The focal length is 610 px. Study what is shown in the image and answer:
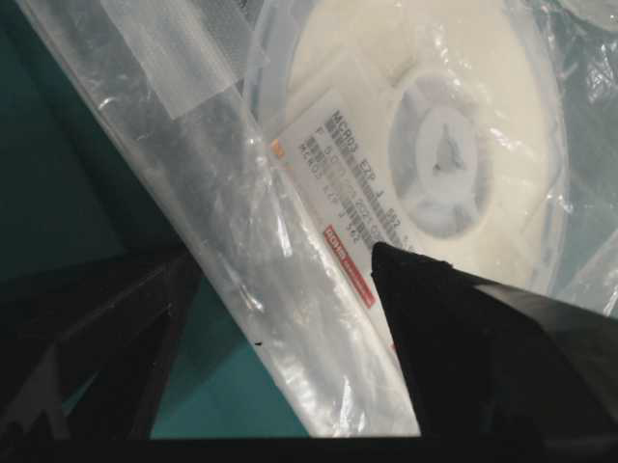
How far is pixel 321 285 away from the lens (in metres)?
0.17

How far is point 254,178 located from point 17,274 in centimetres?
6.1

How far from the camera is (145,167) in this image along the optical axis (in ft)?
0.46

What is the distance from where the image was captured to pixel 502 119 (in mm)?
235

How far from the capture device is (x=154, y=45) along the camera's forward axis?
0.14 metres

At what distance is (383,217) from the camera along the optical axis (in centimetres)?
19.4

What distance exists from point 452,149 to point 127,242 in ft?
0.41

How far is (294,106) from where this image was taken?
16.8 cm

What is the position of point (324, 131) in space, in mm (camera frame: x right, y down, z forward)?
(8, -27, 176)

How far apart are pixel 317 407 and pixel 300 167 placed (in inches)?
2.68

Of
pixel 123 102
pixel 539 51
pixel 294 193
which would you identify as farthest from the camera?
pixel 539 51

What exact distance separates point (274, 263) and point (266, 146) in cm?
3.1

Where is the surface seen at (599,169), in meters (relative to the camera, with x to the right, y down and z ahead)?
(0.142, -0.027, 0.288)

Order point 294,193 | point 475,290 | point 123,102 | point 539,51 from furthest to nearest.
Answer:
1. point 539,51
2. point 294,193
3. point 123,102
4. point 475,290

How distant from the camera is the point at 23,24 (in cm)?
12.3

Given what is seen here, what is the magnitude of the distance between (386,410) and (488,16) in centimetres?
14.7

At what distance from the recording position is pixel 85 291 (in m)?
0.10

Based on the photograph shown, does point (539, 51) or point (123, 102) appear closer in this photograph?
point (123, 102)

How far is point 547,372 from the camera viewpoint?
79 millimetres

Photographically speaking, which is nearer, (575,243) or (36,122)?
(36,122)

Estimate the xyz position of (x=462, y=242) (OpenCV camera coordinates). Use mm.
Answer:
(59, 5, 220)

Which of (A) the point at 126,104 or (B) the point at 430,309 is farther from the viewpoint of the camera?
(A) the point at 126,104

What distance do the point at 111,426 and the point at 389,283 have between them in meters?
0.07
